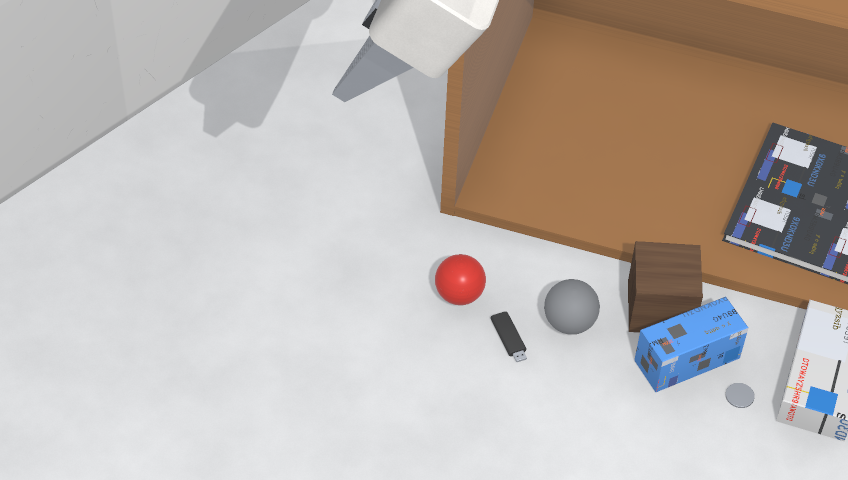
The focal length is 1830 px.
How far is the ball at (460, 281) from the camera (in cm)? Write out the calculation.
True size ≈ 3.6 cm
Endpoints: (460, 254), (460, 304)
Size in pixels = 304 - 254 = 50 px
Distance from the camera = focal length · true size / size in pixels = 1830 · 3.6 / 50 = 131.8 cm
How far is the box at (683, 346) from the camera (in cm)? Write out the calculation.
True size ≈ 8.0 cm
Endpoints: (637, 365), (744, 322)
Size in pixels = √((744 - 637)² + (365 - 322)²) = 115 px
Distance from the camera = focal length · true size / size in pixels = 1830 · 8.0 / 115 = 127.3 cm
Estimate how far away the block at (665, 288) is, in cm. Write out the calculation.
True size ≈ 5.4 cm
Endpoints: (665, 243), (665, 319)
Size in pixels = 319 - 243 = 76 px
Distance from the camera = focal length · true size / size in pixels = 1830 · 5.4 / 76 = 130.0 cm
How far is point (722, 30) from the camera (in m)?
1.44
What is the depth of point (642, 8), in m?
1.45
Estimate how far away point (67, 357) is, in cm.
128.2
